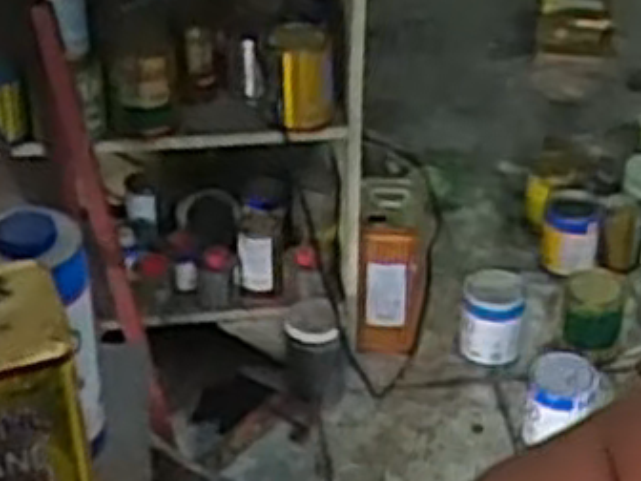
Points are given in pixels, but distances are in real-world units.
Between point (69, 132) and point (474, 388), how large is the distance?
2.771 ft

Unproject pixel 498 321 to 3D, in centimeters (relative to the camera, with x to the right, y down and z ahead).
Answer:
(29.8, 13.6, 222.5)

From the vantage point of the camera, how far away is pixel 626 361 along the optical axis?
87.66 inches

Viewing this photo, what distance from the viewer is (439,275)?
97.71 inches

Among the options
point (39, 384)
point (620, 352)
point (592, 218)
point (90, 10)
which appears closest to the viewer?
point (39, 384)

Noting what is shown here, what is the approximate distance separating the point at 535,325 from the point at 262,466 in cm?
54.8

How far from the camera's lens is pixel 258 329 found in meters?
2.229

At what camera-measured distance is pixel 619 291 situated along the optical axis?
235.4 cm

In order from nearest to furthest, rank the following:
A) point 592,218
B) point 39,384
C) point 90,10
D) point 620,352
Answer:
point 39,384, point 90,10, point 620,352, point 592,218

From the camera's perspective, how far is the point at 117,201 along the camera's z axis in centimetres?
225.8

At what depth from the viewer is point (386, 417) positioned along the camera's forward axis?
84.96 inches

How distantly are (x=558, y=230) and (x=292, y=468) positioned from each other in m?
0.825

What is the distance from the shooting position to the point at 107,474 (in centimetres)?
111.8

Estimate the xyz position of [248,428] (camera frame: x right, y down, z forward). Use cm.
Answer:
(-11.7, 30.7, 216.8)

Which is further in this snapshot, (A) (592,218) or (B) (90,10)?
(A) (592,218)

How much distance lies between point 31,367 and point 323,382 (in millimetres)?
1379

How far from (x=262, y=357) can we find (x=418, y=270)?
31.3cm

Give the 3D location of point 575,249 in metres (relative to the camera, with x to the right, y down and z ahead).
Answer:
(0.475, 0.016, 2.485)

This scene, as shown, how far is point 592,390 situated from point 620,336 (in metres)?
0.256

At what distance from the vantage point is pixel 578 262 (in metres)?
2.512

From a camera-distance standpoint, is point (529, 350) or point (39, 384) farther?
point (529, 350)

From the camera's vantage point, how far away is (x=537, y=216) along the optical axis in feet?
8.684
